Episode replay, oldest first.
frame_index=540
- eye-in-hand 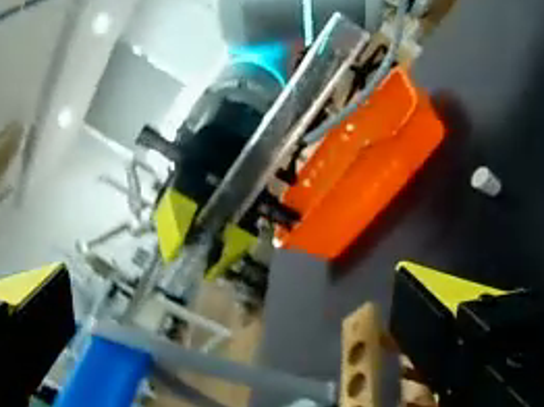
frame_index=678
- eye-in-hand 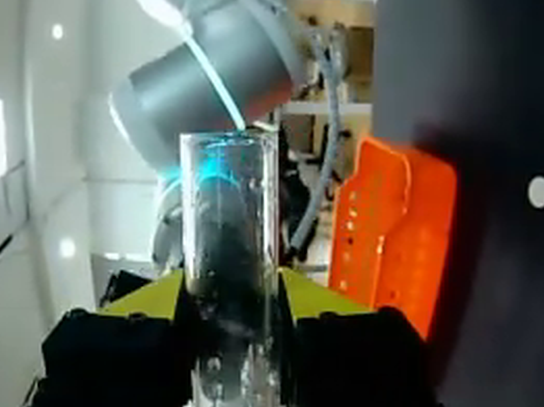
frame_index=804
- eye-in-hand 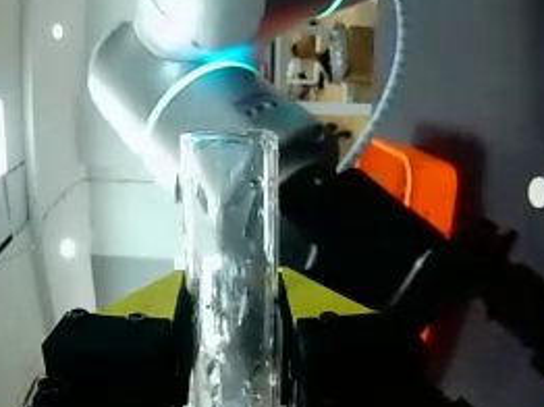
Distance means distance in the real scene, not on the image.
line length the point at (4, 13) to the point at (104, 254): 3.55 metres
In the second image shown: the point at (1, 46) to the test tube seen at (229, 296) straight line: 3.58 metres
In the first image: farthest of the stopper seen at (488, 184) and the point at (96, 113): the point at (96, 113)
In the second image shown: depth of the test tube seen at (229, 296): 0.11 metres
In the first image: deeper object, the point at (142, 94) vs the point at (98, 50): the point at (142, 94)
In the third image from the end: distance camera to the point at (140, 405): 4.51 metres
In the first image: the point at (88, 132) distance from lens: 6.14 metres
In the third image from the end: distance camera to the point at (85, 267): 4.99 metres
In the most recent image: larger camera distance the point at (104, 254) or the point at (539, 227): the point at (104, 254)
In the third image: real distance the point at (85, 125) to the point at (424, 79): 5.05 metres
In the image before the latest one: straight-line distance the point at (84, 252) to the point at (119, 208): 0.74 metres
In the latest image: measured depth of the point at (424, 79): 0.49 metres
